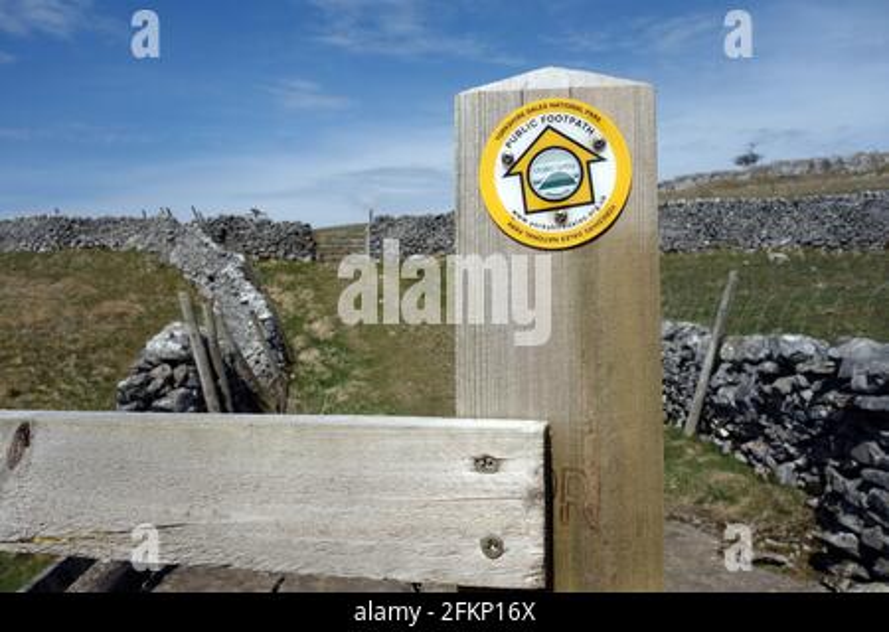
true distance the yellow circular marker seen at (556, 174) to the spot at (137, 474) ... 265 mm
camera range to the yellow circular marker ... 541 mm
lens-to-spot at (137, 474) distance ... 566 mm
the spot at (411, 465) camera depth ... 542 mm
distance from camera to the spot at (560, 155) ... 541 mm
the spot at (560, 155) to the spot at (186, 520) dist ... 265 mm
